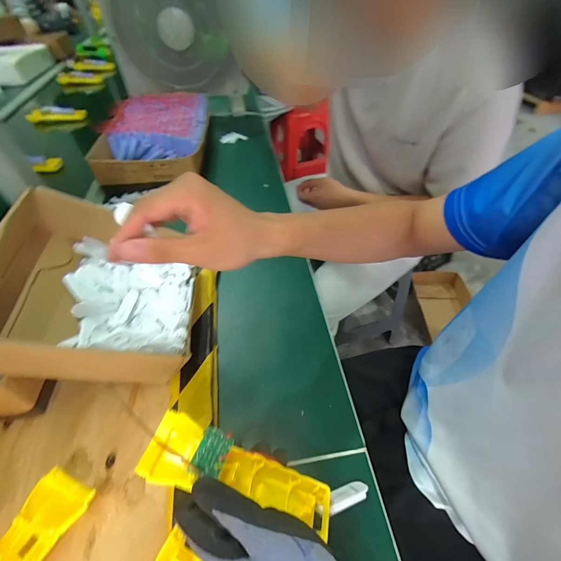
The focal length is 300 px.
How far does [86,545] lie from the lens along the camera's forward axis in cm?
26.6

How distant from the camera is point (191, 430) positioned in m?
0.259

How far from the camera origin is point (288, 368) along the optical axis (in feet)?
1.303

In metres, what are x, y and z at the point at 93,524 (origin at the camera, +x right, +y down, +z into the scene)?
(-0.173, 0.225, 0.276)

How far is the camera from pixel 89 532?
0.894 ft

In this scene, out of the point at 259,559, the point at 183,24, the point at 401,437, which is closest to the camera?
the point at 259,559

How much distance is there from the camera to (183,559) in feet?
0.798

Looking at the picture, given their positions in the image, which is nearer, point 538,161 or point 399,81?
point 538,161

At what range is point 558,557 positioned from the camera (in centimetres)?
22.6

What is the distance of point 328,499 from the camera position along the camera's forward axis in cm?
26.6

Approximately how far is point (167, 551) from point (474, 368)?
0.350 m

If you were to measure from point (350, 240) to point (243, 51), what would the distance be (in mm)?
1070

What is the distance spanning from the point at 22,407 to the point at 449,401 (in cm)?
48.3

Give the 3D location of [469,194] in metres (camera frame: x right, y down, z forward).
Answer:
(0.207, -0.094, 0.328)

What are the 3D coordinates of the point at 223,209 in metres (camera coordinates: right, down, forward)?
(-0.045, -0.056, 0.237)

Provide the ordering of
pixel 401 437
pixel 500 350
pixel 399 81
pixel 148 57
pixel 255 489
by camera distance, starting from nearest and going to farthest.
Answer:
pixel 255 489 < pixel 500 350 < pixel 401 437 < pixel 399 81 < pixel 148 57

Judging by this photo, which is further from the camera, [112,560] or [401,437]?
[401,437]

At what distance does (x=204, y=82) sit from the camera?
3.029 feet

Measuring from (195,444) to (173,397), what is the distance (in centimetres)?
10.6

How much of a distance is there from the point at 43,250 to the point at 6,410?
0.183 m

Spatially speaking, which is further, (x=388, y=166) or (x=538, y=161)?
(x=388, y=166)

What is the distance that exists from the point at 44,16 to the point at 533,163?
2.861 meters

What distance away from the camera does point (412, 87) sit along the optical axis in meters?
0.650
